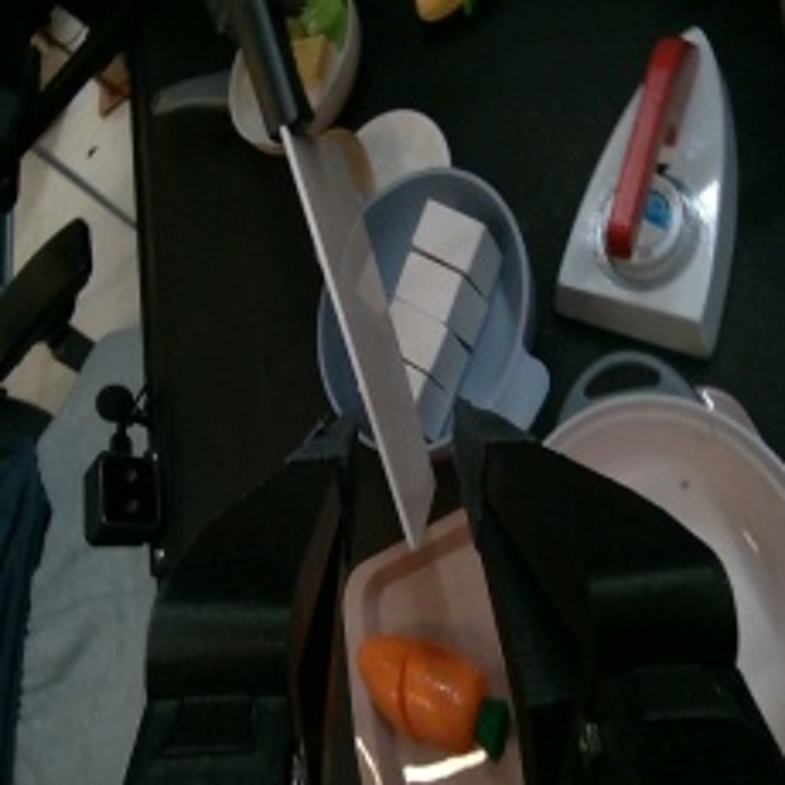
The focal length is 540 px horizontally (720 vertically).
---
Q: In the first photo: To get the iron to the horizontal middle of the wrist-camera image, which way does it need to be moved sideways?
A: Left.
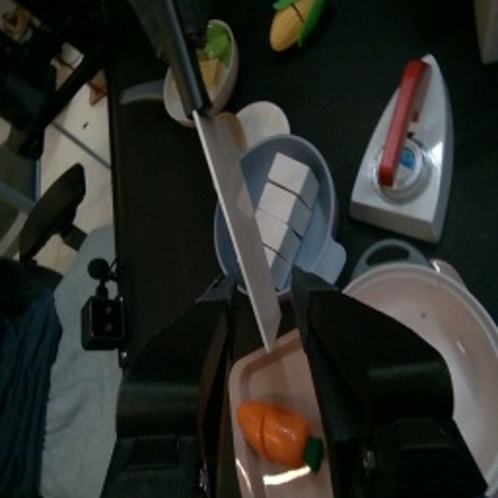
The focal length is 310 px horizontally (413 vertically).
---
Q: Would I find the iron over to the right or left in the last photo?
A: Right.
